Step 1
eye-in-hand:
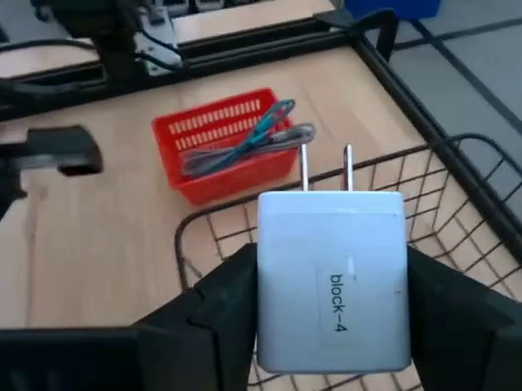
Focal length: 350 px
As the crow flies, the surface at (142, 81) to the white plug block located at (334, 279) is 52.9 cm.
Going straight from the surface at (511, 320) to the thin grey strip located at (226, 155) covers 35.5 cm.
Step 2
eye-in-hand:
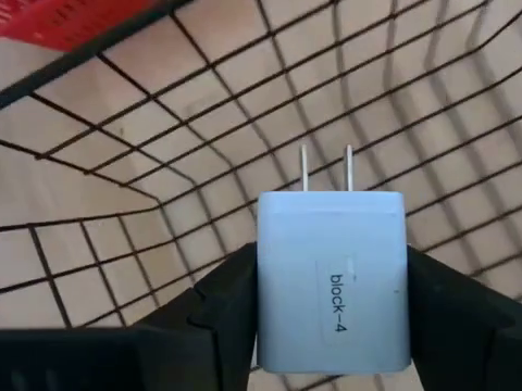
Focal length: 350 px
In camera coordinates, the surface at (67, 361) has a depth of 3.7 cm.
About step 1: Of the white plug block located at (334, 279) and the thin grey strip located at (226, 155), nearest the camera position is the white plug block.
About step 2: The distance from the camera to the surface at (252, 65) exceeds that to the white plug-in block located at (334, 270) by 15.2 cm.
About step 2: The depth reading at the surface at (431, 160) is 21.2 cm.
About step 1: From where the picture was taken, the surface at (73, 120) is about 51.8 cm away.
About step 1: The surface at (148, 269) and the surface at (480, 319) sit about 35.8 cm from each other.
